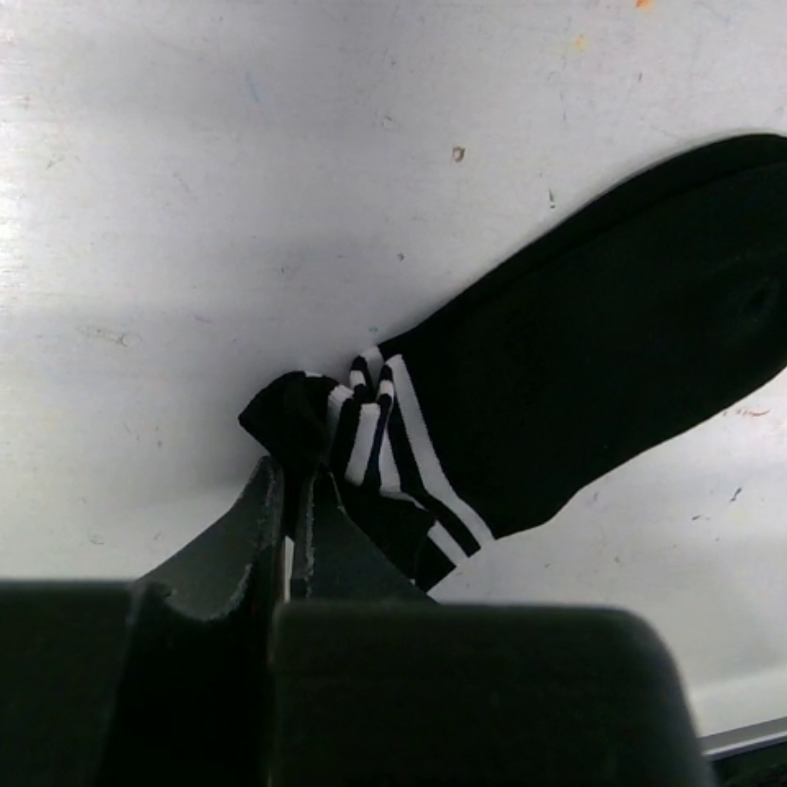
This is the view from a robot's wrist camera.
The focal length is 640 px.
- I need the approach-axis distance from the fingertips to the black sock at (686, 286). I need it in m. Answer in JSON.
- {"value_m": 0.040}
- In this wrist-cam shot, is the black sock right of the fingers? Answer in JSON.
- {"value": true}
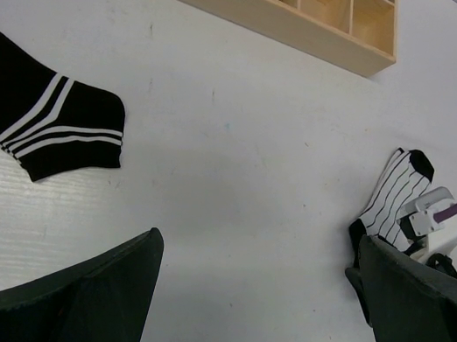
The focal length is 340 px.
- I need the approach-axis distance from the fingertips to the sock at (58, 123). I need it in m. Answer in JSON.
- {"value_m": 0.152}
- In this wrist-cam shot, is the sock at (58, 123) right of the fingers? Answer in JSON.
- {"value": false}
